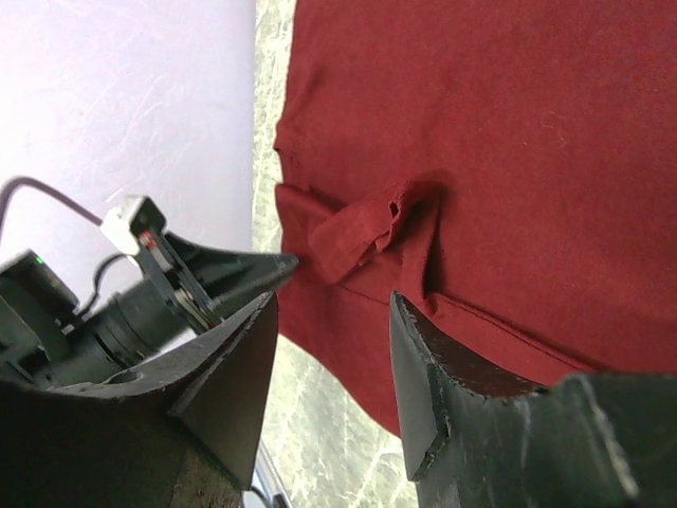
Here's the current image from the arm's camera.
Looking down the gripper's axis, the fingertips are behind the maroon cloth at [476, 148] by 9.4 centimeters.
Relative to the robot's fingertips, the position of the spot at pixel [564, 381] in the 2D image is lower.
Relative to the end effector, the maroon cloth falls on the right.
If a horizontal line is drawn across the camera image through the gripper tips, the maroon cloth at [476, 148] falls above it.
